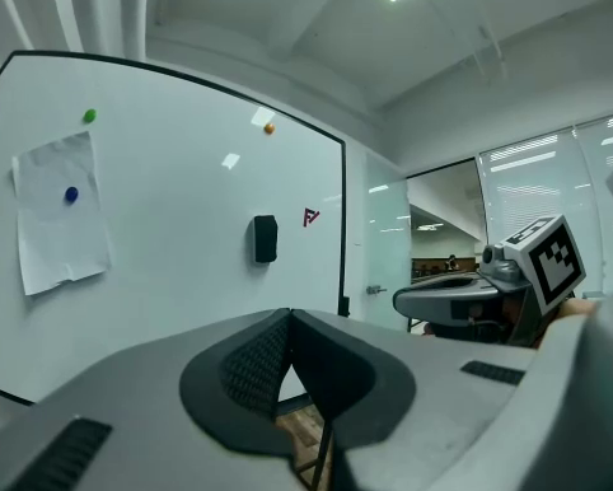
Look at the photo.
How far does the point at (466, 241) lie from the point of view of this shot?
Around 272.0 cm
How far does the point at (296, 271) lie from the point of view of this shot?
Around 54.5 cm
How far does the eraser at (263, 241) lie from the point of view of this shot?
Around 44.9 cm
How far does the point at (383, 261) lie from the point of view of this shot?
Around 203.3 cm
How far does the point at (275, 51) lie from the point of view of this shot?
Around 142.6 cm
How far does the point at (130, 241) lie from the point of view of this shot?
Around 30.3 cm
